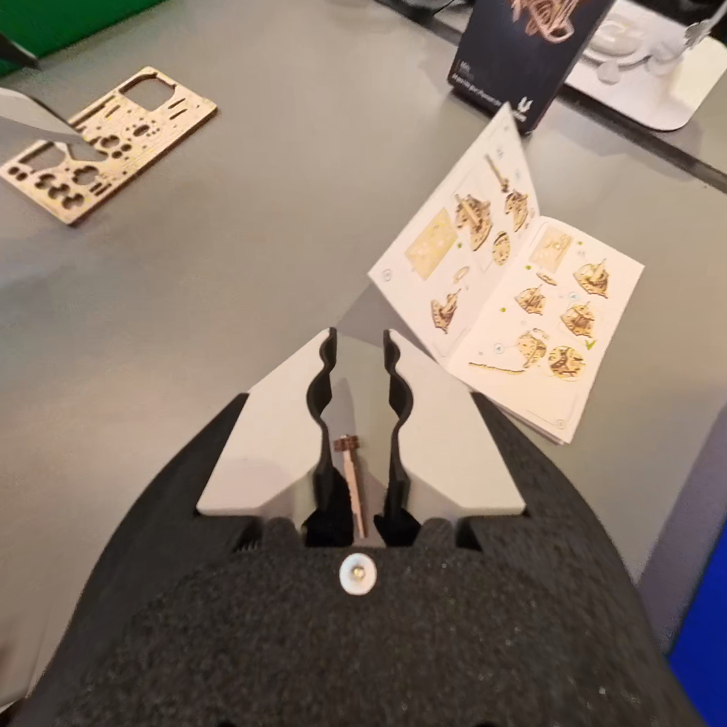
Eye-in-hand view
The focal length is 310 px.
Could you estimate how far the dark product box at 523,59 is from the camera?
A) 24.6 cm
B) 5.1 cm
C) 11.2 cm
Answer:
A
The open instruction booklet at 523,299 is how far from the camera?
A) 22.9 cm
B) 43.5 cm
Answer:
A
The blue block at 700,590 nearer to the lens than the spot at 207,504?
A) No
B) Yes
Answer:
A
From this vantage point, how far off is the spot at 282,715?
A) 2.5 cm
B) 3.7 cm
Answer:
B
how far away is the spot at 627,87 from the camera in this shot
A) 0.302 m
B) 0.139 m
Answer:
A
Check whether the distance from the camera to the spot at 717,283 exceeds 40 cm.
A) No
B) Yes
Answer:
A
